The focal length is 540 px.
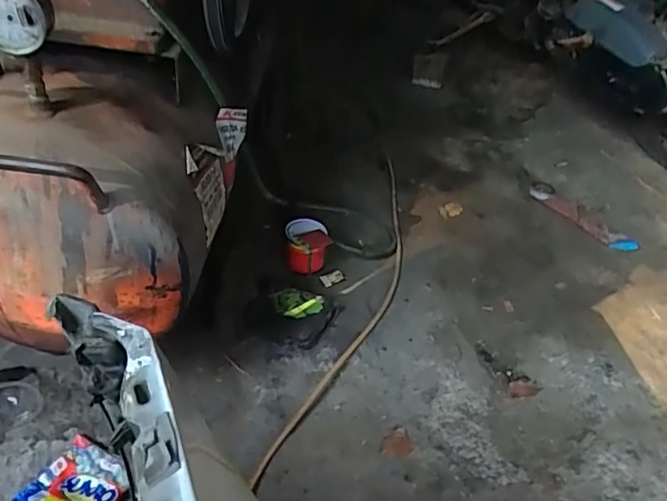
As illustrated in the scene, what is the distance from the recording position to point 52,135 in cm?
46.9

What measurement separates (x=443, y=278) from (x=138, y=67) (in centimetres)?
62.0

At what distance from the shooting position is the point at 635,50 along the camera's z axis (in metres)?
1.123

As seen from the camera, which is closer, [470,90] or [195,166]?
[195,166]

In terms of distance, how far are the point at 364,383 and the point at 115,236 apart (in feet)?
1.486

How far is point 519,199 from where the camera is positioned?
119.8 cm

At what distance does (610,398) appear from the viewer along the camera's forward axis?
80.8 cm

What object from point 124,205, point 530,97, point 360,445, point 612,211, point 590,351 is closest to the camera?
point 124,205

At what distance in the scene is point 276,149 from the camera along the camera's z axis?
1302mm

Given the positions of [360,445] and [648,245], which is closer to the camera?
[360,445]

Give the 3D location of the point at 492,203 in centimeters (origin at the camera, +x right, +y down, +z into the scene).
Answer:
(34.5, -10.3, 118.1)

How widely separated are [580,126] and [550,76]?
307mm

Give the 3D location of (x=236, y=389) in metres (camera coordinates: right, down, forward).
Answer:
(-0.143, 0.206, 0.803)

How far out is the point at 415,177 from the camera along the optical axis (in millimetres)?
1243

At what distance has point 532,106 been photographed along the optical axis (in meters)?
1.586

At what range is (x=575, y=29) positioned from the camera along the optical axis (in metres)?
1.283

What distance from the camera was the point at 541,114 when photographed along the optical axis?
1556 mm

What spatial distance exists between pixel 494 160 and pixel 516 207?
0.200 meters

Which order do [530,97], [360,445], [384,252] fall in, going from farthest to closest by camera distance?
1. [530,97]
2. [384,252]
3. [360,445]

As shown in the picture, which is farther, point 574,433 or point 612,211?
point 612,211

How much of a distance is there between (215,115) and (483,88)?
1.242 metres

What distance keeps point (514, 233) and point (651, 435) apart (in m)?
0.454

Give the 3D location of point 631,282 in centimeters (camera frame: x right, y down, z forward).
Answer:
(55.5, 6.0, 100.8)
